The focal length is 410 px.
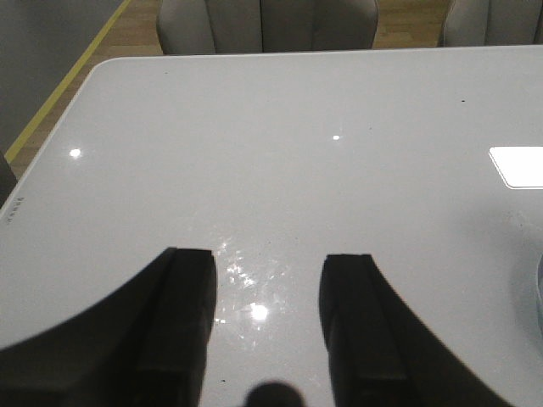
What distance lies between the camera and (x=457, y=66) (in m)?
0.73

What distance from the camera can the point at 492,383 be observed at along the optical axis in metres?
0.34

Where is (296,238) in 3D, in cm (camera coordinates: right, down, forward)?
(2.7, 6.0, 46.2)

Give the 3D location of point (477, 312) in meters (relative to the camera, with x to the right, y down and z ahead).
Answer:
(0.191, 0.119, 0.391)

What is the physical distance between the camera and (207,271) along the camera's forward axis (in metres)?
0.10

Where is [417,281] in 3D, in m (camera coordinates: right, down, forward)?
(0.145, 0.096, 0.418)

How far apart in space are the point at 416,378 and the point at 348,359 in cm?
1.3

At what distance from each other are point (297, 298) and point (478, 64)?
570mm

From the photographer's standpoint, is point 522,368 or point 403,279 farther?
point 403,279

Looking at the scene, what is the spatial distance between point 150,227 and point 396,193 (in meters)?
0.30

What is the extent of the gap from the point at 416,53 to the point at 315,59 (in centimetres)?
18.6

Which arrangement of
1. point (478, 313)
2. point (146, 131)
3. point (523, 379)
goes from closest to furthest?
point (523, 379)
point (478, 313)
point (146, 131)

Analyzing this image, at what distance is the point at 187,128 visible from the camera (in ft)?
2.06

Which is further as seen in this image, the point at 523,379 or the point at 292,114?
the point at 292,114

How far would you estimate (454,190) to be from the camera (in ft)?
1.68

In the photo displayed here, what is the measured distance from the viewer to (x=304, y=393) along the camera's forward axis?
0.34 meters

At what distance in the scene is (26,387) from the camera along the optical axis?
0.06 metres

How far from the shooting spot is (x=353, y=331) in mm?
82

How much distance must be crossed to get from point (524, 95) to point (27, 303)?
0.73m

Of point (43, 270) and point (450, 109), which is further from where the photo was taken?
point (450, 109)

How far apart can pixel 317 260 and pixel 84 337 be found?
14.94 inches

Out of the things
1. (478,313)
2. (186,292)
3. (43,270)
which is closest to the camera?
(186,292)

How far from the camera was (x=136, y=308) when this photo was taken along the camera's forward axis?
0.274 feet
